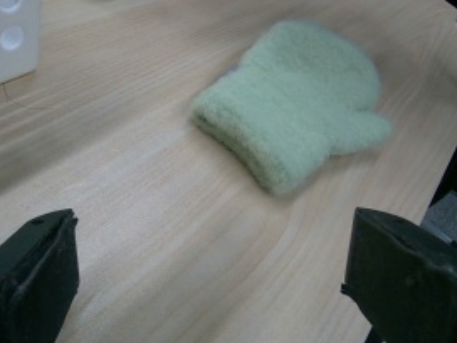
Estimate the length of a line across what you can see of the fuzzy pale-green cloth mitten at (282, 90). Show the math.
Real size ~ 7.2 cm
Endpoints: (247, 52), (340, 154)
Size in the image = sqrt((340 - 247)**2 + (154 - 52)**2) = 138 px
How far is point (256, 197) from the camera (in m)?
0.158
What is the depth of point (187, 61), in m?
0.193
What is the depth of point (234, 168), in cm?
16.3
